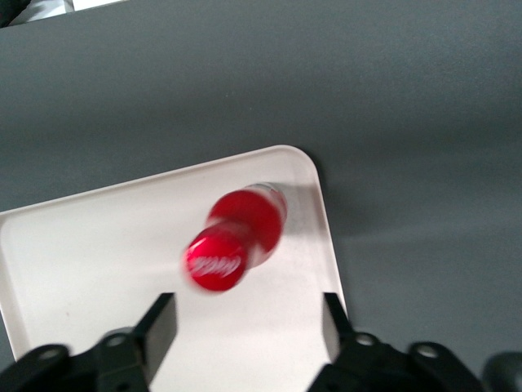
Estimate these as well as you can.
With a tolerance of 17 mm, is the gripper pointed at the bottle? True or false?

false

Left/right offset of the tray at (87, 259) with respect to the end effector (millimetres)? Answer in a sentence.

The left/right gap between the gripper fingers and the tray measures 183 mm to the left.

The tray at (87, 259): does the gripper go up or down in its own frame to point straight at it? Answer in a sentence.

To aim directly at the tray at (87, 259), the end effector must shift, in its own frame, down.

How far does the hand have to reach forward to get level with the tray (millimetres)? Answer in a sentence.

Measured along the approach axis, the fingertips are short of the tray by 178 mm.

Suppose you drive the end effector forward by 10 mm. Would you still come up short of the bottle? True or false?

true

